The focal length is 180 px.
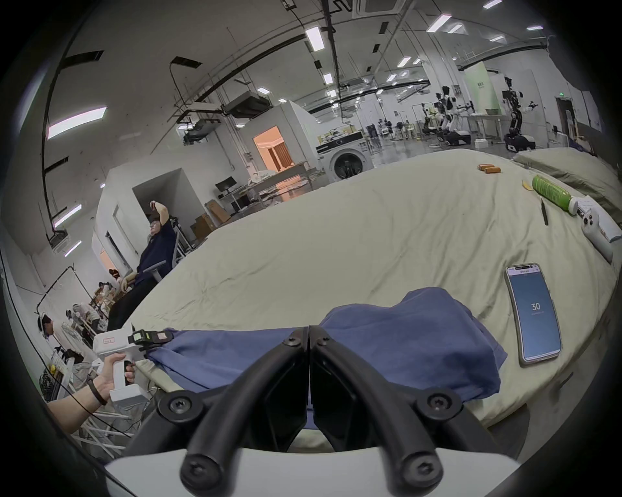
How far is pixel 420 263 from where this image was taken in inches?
11.25

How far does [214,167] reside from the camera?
5.784 meters

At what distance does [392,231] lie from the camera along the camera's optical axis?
0.402 meters

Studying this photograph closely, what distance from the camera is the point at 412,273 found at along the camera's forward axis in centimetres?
27.8

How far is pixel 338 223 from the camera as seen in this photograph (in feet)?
1.829

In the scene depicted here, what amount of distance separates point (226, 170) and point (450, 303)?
7693mm

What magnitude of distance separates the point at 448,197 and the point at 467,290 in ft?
1.110

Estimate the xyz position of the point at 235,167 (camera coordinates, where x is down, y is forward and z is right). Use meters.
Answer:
(-3.201, 6.354, -2.971)

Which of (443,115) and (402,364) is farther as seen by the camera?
(443,115)

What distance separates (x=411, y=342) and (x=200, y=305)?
1.794 feet

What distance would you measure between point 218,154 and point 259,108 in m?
2.367

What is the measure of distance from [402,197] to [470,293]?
1.354 ft

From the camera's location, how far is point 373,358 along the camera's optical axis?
7.38 inches

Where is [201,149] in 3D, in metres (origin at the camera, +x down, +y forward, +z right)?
(-3.636, 5.308, -3.988)

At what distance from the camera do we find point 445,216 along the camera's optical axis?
1.162 ft

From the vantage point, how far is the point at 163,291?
729 mm

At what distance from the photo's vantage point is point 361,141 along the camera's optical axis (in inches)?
73.45

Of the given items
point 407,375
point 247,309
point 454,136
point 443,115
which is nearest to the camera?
point 407,375

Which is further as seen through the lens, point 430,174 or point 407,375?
point 430,174

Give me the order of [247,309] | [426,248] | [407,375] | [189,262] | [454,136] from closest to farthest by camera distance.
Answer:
[407,375] → [426,248] → [247,309] → [189,262] → [454,136]

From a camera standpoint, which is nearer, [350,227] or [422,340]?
[422,340]

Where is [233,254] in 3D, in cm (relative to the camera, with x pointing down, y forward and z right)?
(2.3, 71.7, -32.2)

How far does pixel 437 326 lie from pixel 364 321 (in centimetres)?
9.9
